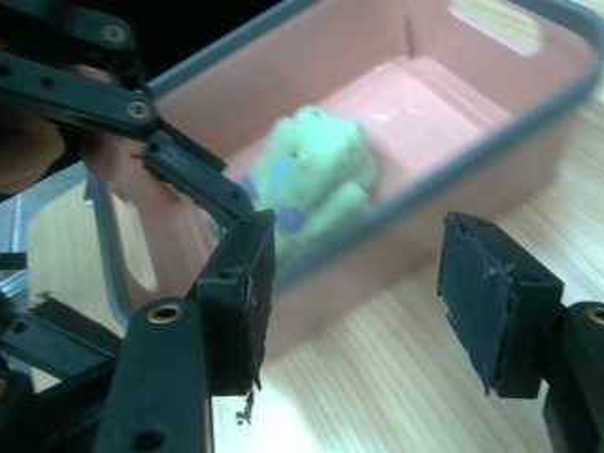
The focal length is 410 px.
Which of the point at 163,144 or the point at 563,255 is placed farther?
the point at 563,255

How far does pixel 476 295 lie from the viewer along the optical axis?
0.270ft

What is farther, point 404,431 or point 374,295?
point 374,295

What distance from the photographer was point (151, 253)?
10.26 inches

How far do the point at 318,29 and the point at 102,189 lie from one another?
7.57 inches

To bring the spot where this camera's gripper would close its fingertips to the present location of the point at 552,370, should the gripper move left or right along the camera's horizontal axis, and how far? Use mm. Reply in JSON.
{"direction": "right", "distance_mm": 29}

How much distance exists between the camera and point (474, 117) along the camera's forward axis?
28.7 centimetres

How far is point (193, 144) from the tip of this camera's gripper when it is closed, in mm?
65

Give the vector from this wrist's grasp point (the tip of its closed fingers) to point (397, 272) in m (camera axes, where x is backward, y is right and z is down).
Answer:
(-0.126, 0.043, 0.021)

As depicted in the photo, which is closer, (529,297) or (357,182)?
(529,297)

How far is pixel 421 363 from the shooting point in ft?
0.716

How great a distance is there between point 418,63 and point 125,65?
0.274m

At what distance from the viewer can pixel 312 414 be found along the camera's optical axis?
8.82 inches

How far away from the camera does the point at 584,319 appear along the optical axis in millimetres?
64

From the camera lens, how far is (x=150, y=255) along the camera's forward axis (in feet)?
0.841

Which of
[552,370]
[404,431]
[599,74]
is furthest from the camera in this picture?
[404,431]

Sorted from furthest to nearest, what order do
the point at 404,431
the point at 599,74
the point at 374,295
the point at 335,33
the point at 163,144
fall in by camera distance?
the point at 335,33, the point at 374,295, the point at 404,431, the point at 599,74, the point at 163,144

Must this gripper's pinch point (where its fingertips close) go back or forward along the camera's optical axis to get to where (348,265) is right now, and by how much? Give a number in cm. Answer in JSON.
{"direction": "forward", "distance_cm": 8.9}

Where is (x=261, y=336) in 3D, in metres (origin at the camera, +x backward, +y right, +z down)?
(-0.084, -0.008, 0.022)

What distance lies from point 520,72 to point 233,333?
0.836 feet

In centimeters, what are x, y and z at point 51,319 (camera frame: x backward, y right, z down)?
(-11.5, -6.9, 2.6)

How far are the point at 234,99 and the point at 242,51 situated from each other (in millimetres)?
35

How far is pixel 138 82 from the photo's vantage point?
0.124 meters

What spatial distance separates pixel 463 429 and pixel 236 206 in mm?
161

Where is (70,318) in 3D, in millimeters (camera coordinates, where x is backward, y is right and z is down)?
(-123, -68, 27)

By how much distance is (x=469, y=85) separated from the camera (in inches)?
11.89

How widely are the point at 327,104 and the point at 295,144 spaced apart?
10.0cm
